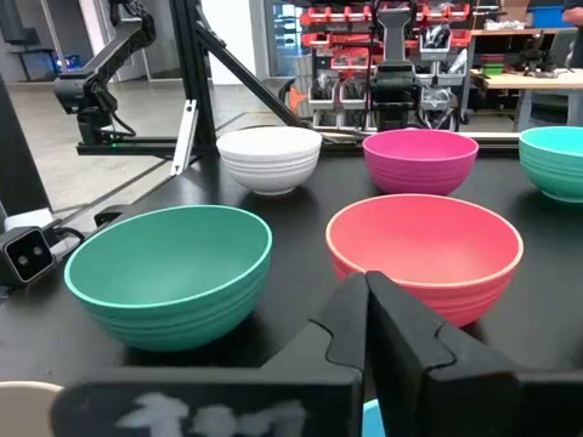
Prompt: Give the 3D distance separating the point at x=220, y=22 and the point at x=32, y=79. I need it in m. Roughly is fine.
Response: 2.4 m

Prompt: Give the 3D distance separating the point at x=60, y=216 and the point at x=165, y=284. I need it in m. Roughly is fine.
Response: 2.7 m

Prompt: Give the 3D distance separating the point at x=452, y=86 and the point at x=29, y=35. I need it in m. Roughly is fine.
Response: 5.0 m

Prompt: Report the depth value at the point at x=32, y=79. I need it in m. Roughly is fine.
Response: 5.1 m

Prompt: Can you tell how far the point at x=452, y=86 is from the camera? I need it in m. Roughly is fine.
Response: 2.1 m

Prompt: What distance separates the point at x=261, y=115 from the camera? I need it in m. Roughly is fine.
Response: 4.5 m

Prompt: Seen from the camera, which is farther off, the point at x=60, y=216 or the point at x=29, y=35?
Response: the point at x=29, y=35

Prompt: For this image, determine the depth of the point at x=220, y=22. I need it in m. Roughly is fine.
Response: 5.2 m

